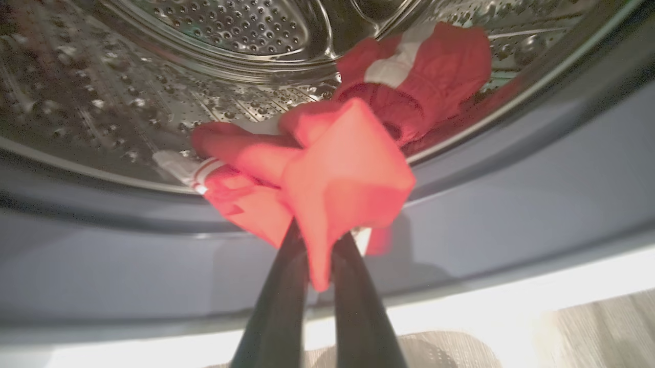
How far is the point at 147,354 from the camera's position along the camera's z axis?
20.3 centimetres

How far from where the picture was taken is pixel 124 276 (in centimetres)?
14.7

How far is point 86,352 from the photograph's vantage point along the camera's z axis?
0.600ft

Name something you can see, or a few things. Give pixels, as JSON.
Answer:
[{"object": "red clothes", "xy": [337, 174]}]
